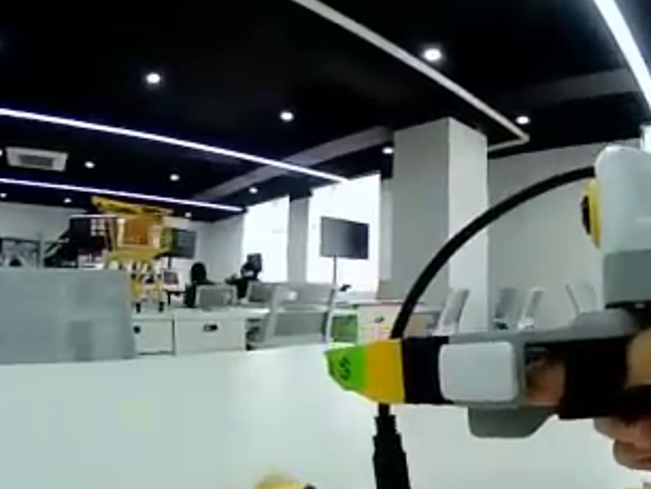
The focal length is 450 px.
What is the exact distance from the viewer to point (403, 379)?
0.562ft

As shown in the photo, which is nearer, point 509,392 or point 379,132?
point 509,392

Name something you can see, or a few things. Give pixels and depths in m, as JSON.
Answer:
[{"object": "black-shelled USB connector", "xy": [388, 460], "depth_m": 0.190}]

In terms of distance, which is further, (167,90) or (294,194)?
(294,194)

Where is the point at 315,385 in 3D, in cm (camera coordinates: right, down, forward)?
(-1.7, 16.8, 52.4)

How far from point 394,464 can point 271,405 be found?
26.5 centimetres

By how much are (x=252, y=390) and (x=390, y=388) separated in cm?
36.0

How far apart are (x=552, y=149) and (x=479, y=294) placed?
2.087 m

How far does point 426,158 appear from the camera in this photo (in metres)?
4.374

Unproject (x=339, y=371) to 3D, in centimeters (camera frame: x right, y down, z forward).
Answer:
(0.5, 5.8, 20.3)

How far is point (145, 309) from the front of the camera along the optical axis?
2.179m

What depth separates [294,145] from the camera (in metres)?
5.939

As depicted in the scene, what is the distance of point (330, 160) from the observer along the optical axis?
20.370 ft

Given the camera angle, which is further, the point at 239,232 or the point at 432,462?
the point at 239,232

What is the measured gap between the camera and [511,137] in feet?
15.714

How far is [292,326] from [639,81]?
3.118 metres

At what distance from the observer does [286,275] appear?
6476mm

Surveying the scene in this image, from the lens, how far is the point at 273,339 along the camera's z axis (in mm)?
2385
